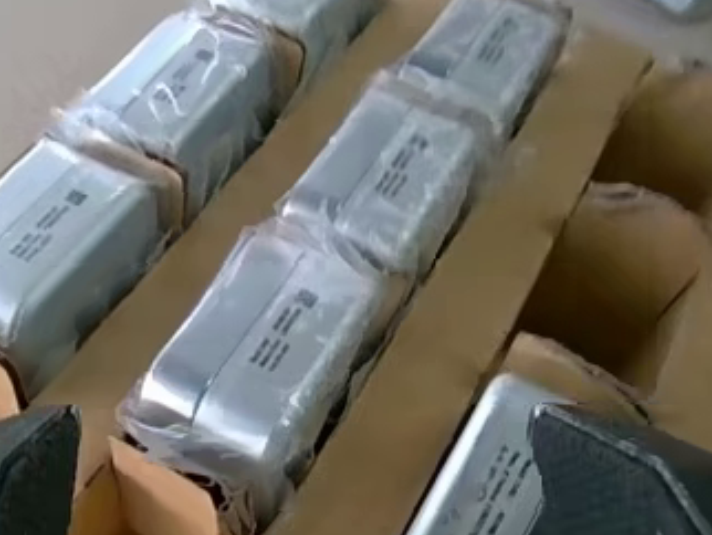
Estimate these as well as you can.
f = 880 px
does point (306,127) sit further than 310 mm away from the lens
no
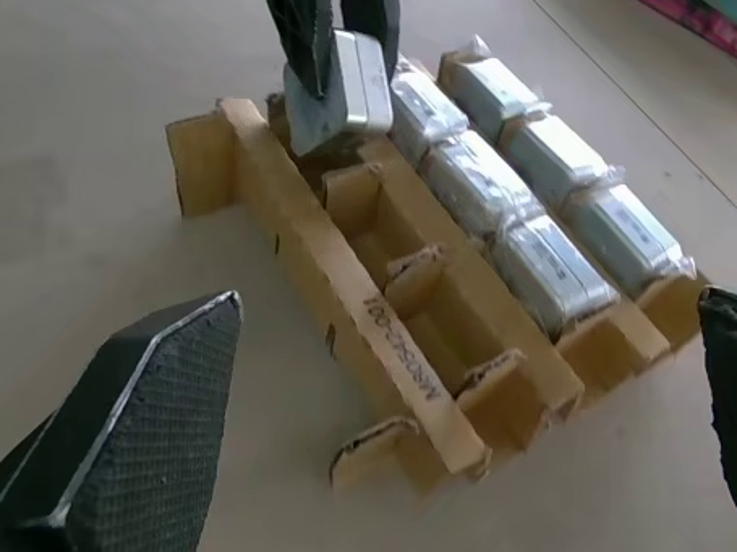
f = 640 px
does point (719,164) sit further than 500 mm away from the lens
no
